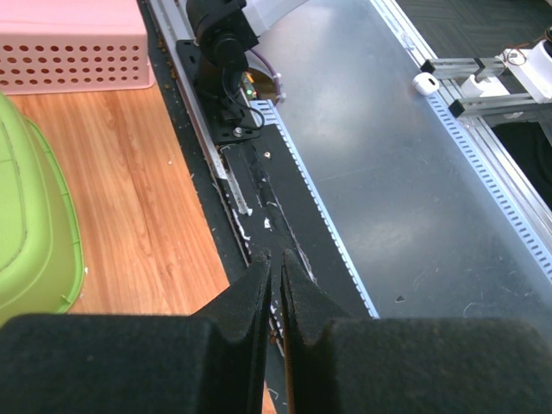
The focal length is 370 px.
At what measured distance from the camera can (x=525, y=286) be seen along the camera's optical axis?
561 mm

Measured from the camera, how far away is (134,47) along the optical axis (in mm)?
426

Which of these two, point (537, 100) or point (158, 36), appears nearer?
point (158, 36)

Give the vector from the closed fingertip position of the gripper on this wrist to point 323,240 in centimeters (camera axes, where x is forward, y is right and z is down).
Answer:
(31.8, 6.0, 2.2)

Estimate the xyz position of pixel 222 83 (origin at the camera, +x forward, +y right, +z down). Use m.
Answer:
(0.434, -0.063, -0.144)

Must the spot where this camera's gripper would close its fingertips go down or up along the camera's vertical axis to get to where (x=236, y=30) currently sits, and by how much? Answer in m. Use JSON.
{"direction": "up", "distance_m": 0.206}

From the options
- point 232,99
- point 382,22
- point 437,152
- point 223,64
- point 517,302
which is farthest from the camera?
point 382,22

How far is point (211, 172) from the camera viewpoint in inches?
17.72

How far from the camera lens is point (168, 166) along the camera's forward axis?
43.3 centimetres

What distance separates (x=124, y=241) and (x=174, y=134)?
0.492 ft

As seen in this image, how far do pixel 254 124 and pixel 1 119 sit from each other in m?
0.27

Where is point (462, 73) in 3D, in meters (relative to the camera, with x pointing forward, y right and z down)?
(0.725, 0.365, -0.261)

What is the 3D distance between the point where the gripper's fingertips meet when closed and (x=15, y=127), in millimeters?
260

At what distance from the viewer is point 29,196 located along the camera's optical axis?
26.5 cm

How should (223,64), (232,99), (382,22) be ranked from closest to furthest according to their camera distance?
(223,64)
(232,99)
(382,22)

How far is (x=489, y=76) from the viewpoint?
753 millimetres

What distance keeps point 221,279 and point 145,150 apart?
0.17m

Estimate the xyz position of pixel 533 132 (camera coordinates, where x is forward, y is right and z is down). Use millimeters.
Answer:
(786, 549, -159)

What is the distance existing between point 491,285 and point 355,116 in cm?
32.1

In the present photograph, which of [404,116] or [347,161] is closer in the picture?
[347,161]

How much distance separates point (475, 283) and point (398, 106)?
1.004 feet

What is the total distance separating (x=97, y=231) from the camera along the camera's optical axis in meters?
0.38

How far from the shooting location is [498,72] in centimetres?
76.5

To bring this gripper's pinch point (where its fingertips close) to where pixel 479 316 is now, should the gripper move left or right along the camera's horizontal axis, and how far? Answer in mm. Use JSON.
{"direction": "right", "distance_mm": 46}

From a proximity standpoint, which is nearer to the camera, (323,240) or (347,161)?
(323,240)

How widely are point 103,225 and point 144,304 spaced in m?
0.30

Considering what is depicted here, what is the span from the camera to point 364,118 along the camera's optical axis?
1.921 ft
